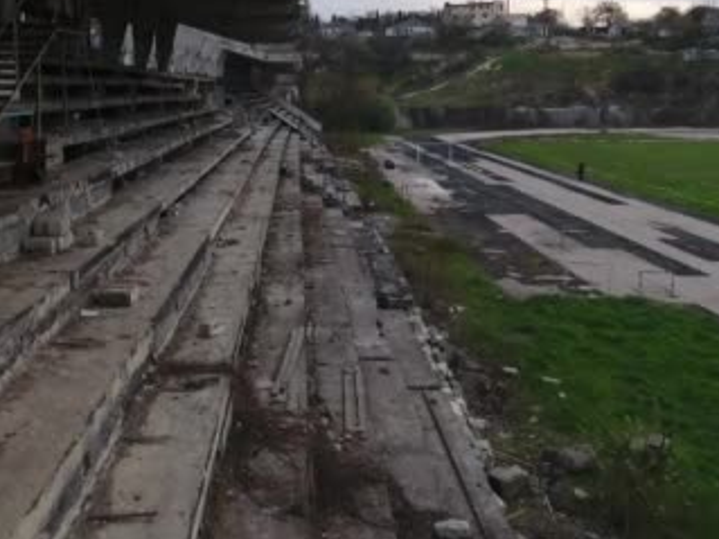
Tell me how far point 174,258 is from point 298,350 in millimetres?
1368

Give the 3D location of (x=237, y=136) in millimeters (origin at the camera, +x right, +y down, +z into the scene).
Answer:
(-3523, -3836, 23521)

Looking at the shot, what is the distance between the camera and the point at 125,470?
139 inches

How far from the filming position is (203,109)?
2370 centimetres

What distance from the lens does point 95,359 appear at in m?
4.05

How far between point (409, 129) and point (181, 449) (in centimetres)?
7805

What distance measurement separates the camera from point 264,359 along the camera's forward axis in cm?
583

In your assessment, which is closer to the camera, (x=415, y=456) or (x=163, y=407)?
(x=163, y=407)

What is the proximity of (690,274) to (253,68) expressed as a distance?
35.3m

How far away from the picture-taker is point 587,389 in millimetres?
9670

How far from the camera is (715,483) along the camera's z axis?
7334 mm

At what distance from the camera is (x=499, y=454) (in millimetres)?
6990

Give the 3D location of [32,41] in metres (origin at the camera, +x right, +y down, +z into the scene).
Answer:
(-3.79, -2.64, 9.22)

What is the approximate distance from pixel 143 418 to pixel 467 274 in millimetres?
12824

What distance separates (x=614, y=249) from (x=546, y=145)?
1641 inches

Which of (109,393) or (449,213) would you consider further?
(449,213)

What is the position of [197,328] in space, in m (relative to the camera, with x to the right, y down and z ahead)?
(-1.10, 0.40, 5.54)

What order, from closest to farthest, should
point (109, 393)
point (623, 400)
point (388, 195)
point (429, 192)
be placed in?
point (109, 393) → point (623, 400) → point (388, 195) → point (429, 192)

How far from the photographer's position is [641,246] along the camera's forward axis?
22022mm

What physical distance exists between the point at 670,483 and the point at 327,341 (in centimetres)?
305

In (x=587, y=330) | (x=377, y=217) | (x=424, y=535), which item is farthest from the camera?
(x=377, y=217)

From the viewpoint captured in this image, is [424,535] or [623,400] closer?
[424,535]

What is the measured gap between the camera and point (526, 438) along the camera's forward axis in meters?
7.55
